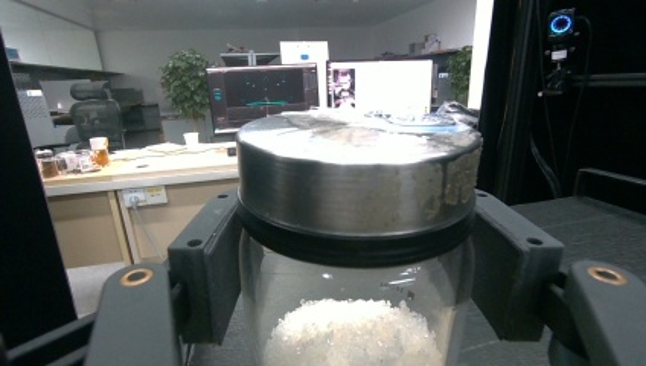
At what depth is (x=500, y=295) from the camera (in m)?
0.078

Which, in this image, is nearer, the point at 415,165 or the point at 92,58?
the point at 415,165

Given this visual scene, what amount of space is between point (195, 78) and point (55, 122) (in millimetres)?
1680

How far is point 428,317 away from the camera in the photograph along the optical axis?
0.074 metres

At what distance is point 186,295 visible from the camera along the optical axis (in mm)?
72

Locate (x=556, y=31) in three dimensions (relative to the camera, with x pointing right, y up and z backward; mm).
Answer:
(739, 482, -1036)

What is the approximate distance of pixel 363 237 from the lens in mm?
64

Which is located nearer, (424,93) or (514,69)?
(514,69)

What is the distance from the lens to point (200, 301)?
73 millimetres

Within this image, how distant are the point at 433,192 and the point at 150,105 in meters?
6.091

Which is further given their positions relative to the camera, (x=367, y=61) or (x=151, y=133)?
(x=151, y=133)

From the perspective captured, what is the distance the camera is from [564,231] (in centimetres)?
31.8

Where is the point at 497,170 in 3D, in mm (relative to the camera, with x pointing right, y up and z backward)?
(677, 55, -1278)

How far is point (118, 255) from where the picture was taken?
143.8 cm

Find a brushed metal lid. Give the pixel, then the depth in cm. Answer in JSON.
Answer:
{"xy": [358, 173], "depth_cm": 6.1}

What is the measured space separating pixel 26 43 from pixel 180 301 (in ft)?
17.039

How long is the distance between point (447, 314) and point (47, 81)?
16.819 ft

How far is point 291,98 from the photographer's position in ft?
5.707
